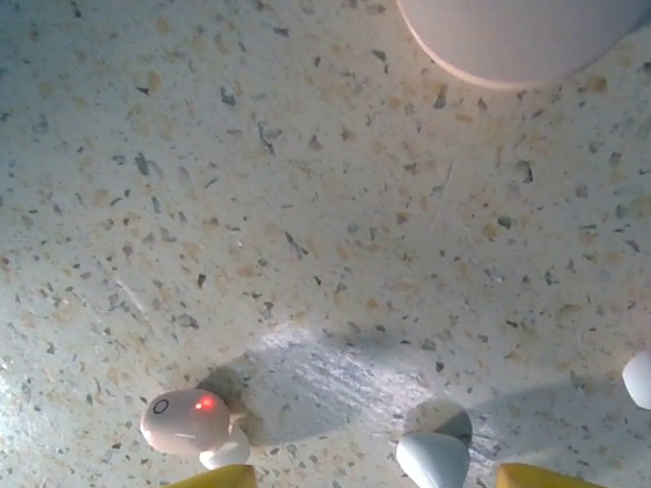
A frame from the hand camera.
in this photo, which way does the white stemmed earbud at pixel (x=434, y=458) have to slide to end up at the pinkish earbud at pixel (x=184, y=423): right or left?
(a) left
(b) right
Answer: a
Is the 3 cm opening of the gripper too small for the pinkish earbud at pixel (x=184, y=423)?
(a) No
(b) Yes
Answer: a
